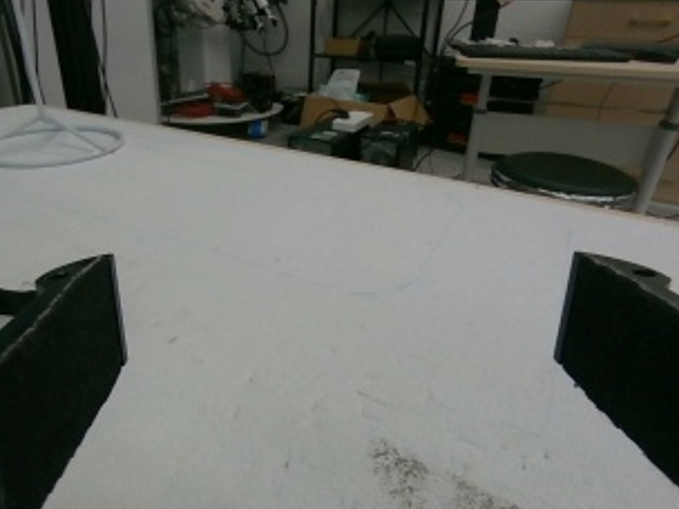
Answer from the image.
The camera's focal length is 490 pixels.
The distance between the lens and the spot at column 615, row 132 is 1.81m.
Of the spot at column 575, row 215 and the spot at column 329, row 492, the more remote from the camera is the spot at column 575, row 215.
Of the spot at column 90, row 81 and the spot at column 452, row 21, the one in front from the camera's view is the spot at column 90, row 81.
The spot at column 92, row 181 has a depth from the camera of 0.37m.
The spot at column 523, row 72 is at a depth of 1.30m.
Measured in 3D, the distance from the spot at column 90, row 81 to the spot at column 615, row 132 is 1.73m.
